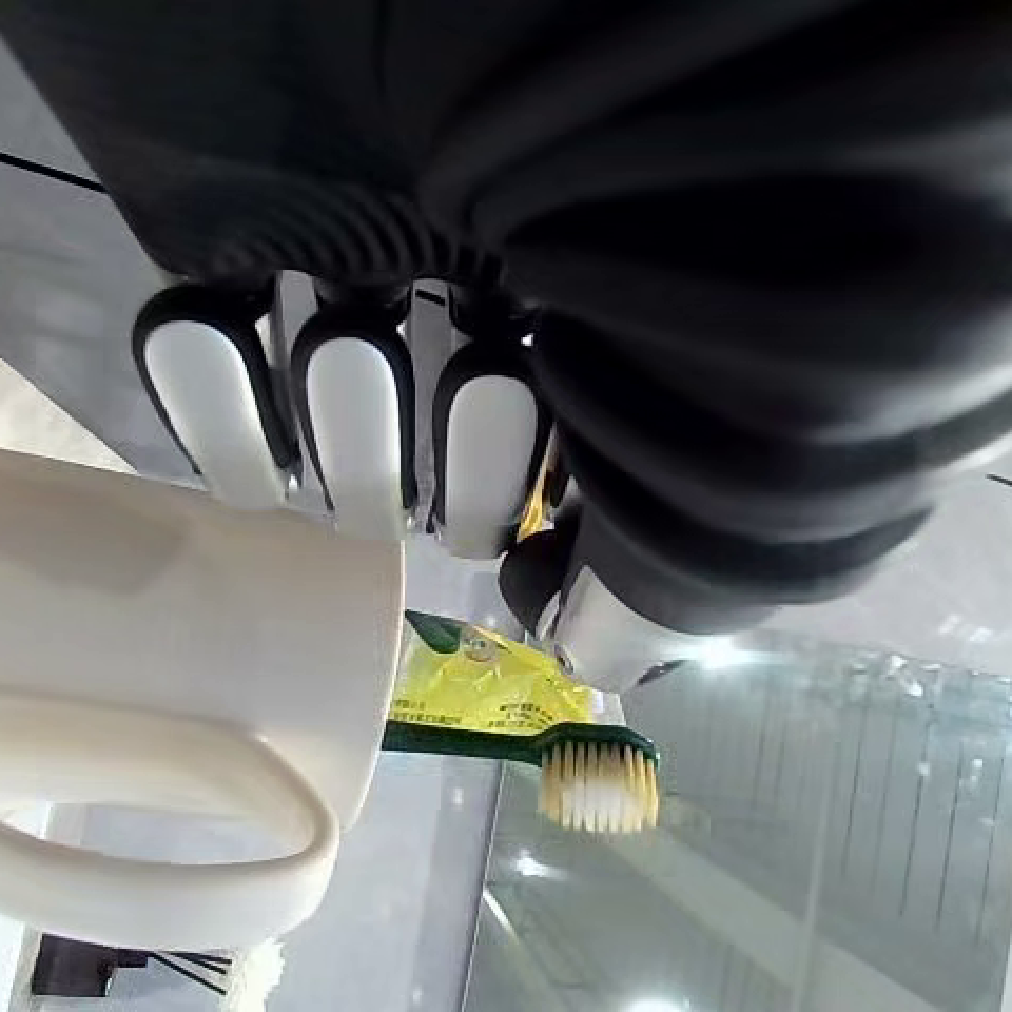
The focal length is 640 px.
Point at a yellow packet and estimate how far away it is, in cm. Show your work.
Location: (466, 675)
Opposite edges: (488, 730), (504, 637)
Apparent span = sqrt((504 - 488)^2 + (730 - 637)^2) = 94 px
Physical span: about 2.7 cm
Depth = focal length * physical span / apparent span = 640 * 2.7 / 94 = 18.4 cm
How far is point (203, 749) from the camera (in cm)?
11.6
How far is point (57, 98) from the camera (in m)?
0.061
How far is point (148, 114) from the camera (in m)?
0.060
